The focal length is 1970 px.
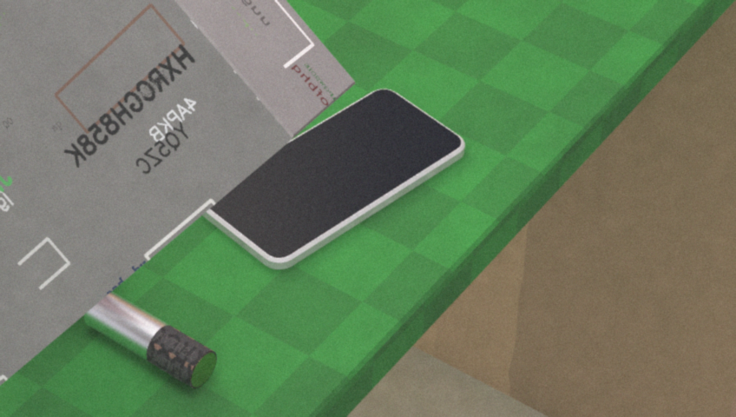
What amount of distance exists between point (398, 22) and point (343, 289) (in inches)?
9.07

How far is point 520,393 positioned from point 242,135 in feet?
4.11

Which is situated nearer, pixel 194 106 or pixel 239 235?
pixel 194 106

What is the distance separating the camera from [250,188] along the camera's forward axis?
107.2 centimetres

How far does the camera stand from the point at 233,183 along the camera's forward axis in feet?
2.22

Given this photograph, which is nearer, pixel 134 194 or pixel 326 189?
pixel 134 194

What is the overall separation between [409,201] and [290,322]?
0.11 meters

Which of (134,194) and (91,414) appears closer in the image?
(134,194)

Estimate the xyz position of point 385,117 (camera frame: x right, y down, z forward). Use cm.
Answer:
(1.0, -5.1, 111.9)

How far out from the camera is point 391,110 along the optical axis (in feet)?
3.69

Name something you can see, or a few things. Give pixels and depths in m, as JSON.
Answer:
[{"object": "battery", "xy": [153, 340], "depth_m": 0.974}]

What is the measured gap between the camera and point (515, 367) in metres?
1.87

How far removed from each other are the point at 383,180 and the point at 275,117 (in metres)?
0.42

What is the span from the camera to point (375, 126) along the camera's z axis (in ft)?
3.65

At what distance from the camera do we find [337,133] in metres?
1.11

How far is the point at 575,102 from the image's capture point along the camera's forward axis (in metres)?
1.15

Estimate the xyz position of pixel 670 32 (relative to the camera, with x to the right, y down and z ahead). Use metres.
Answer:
(0.184, -0.107, 1.197)

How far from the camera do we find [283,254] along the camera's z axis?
103.6cm
